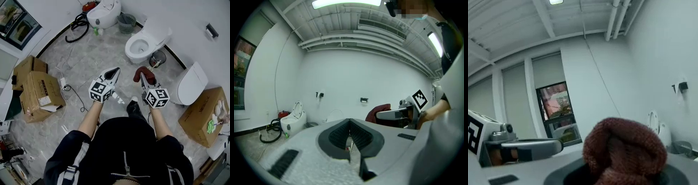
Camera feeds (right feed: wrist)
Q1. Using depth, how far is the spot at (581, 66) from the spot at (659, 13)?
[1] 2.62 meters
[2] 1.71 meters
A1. 2

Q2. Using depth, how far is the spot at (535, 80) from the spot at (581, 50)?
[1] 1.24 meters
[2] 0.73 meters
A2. 1

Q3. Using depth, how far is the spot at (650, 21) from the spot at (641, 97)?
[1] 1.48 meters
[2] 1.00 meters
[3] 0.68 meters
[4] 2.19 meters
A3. 1

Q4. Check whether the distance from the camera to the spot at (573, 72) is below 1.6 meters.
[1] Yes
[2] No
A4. 2

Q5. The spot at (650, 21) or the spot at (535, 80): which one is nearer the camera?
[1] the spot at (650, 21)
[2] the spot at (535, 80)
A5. 1

